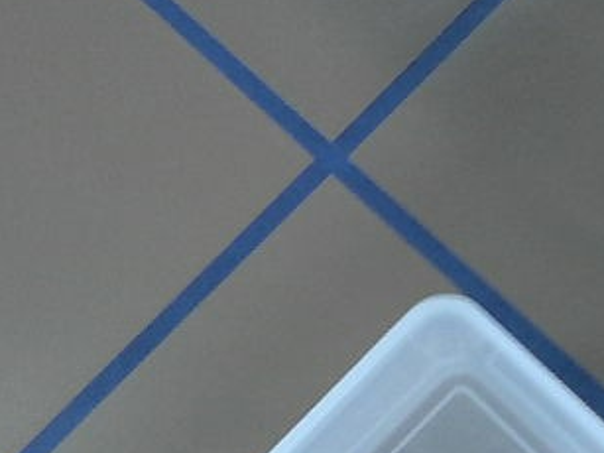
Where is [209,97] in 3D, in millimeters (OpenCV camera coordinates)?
(-41, -58, 415)

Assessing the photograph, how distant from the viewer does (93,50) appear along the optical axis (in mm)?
433

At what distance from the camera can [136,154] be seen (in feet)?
1.361

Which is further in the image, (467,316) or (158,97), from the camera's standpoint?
(158,97)

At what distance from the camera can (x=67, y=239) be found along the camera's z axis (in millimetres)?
411

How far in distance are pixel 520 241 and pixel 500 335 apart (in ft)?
0.375

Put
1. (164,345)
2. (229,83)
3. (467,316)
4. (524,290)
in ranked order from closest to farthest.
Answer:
(467,316), (524,290), (164,345), (229,83)

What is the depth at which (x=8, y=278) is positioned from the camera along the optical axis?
1.350 feet

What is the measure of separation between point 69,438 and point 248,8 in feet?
0.672

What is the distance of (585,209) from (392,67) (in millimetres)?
103

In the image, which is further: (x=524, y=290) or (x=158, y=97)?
(x=158, y=97)

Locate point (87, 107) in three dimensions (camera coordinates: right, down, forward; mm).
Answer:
(-98, -54, 426)

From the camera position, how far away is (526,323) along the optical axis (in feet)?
1.180

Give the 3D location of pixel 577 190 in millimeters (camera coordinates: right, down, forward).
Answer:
(112, -15, 370)

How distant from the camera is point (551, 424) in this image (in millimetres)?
345

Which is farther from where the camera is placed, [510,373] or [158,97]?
[158,97]

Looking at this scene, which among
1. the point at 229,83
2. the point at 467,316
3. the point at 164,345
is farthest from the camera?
the point at 229,83

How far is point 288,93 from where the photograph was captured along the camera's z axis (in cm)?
40.8

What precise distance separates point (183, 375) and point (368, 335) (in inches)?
3.13

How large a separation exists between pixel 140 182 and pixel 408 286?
0.422 ft

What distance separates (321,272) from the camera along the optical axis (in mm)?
383

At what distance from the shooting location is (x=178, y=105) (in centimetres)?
41.7
